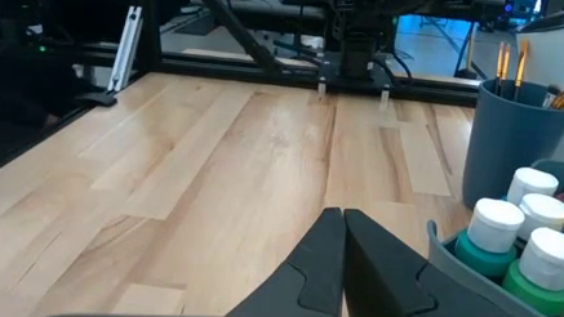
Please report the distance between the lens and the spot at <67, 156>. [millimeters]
Looks like 475 mm.
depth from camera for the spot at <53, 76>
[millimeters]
Maybe 718 mm.
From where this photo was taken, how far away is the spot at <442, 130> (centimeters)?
59.8 cm, roughly.
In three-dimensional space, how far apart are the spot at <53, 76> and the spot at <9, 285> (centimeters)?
Just about 50.6 cm.
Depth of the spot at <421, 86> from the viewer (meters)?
Maybe 0.737 m.
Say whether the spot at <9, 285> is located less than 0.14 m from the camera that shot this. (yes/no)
no
